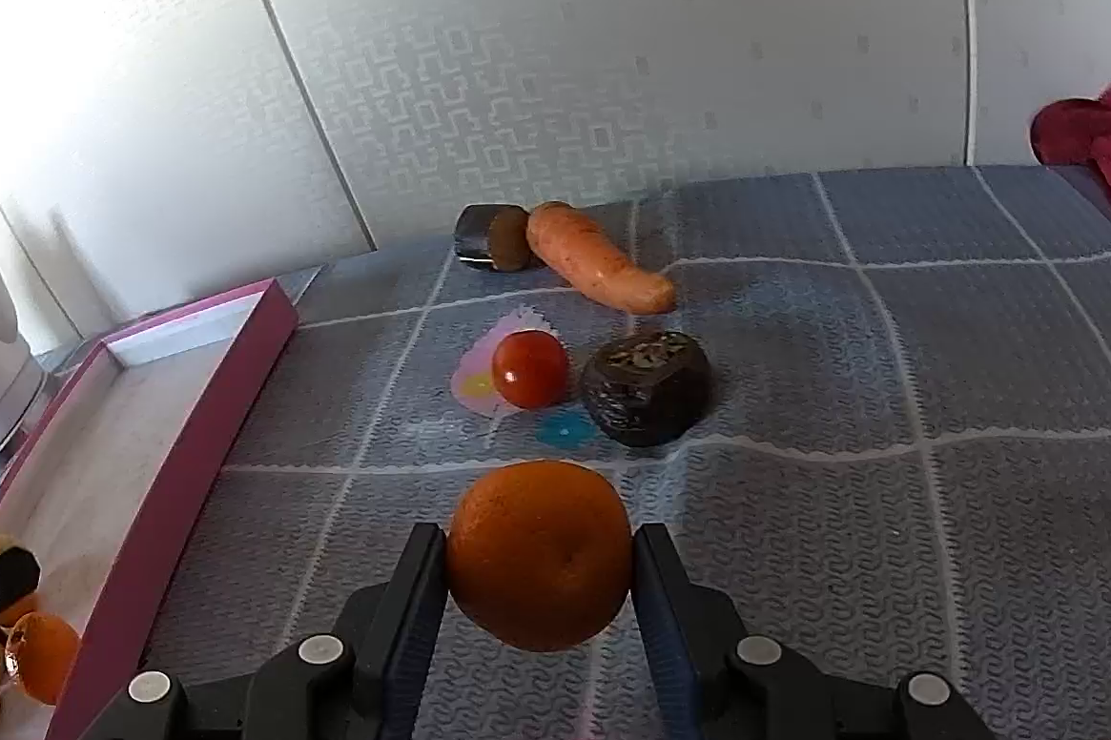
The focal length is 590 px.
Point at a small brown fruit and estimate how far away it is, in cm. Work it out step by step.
Position in the image: (510, 238)
Endpoints: (455, 237), (525, 237)
Size in pixels = 525 − 455 = 70 px
Physical size ≈ 3.5 cm
Depth = focal length × physical size / size in pixels = 590 × 3.5 / 70 = 29.5 cm
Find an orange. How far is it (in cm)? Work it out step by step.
Position in the image: (539, 553)
Endpoints: (445, 555), (632, 555)
Size in pixels = 632 − 445 = 187 px
Physical size ≈ 3.6 cm
Depth = focal length × physical size / size in pixels = 590 × 3.6 / 187 = 11.4 cm
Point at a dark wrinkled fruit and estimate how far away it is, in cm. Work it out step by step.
Position in the image: (648, 386)
Endpoints: (588, 412), (709, 363)
Size in pixels = √((709 − 588)² + (412 − 363)²) = 131 px
Physical size ≈ 4.2 cm
Depth = focal length × physical size / size in pixels = 590 × 4.2 / 131 = 18.9 cm
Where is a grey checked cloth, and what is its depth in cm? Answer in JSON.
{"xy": [933, 556], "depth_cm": 12.9}
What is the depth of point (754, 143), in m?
0.295
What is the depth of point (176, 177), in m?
0.349
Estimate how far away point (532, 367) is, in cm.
20.6
